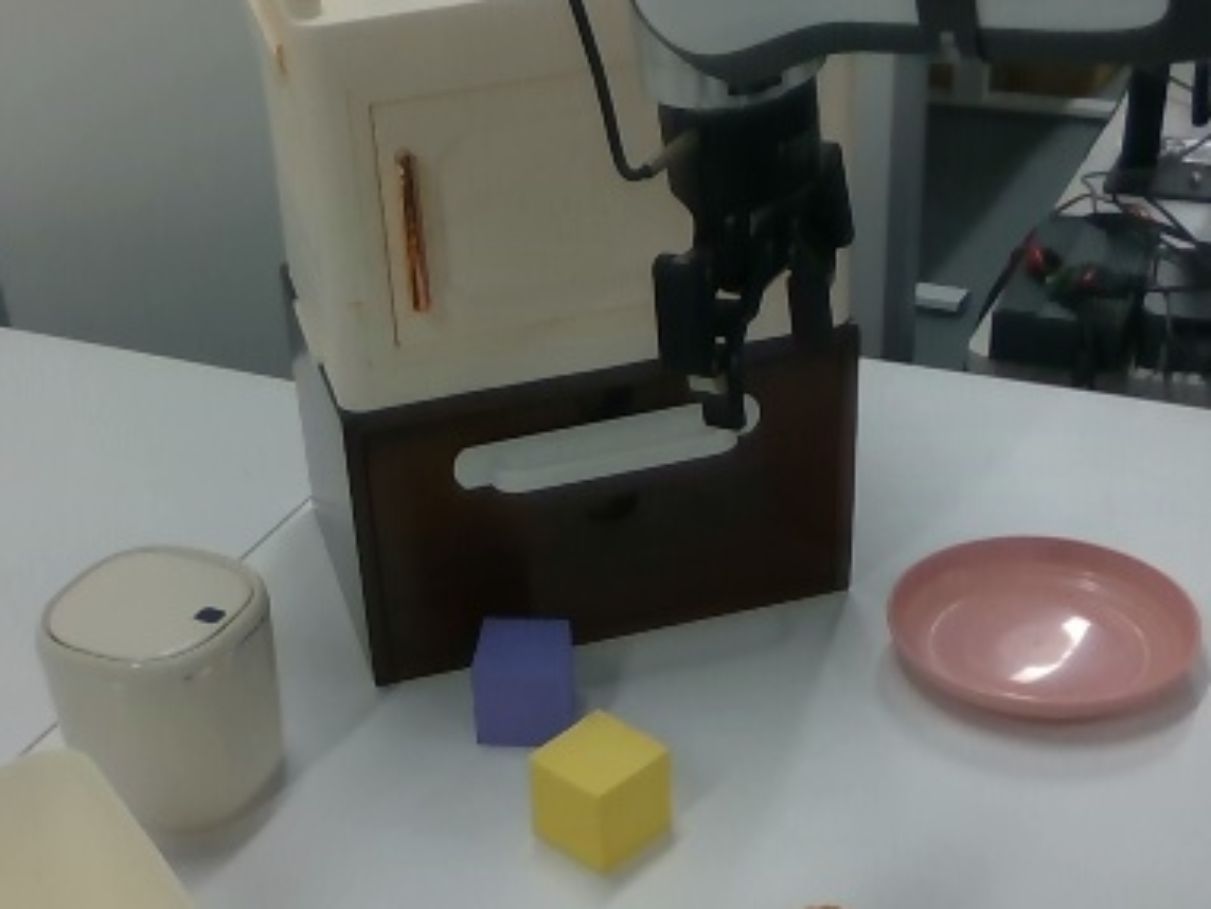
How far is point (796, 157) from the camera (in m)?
0.912
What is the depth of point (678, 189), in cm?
93.8
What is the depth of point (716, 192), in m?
0.920
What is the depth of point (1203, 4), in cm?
64.0
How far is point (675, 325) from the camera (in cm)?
94.3
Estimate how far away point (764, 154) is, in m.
0.906
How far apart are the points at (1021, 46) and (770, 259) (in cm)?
26.9
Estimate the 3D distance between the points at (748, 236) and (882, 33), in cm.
23.4
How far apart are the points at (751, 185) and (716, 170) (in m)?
0.018
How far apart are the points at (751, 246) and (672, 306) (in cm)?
5.3
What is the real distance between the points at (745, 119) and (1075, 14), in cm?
24.7
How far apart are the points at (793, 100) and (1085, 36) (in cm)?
24.6
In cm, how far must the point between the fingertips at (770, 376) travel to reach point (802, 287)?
5.3
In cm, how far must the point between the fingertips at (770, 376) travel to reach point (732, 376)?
5.8
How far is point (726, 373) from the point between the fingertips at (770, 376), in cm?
6.0
